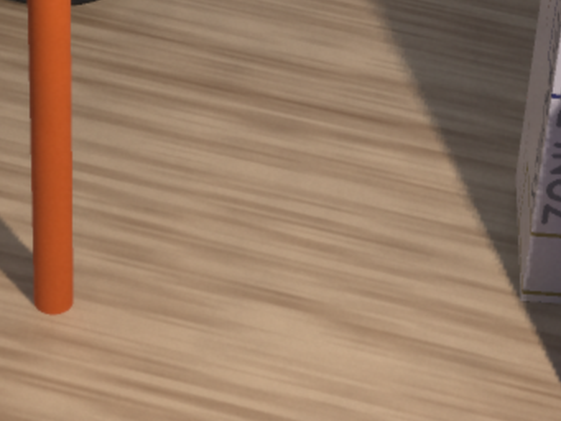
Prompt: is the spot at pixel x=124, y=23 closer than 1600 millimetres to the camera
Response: Yes

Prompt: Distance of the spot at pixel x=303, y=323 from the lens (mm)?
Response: 853 millimetres

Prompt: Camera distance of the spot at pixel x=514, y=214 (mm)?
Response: 906 millimetres

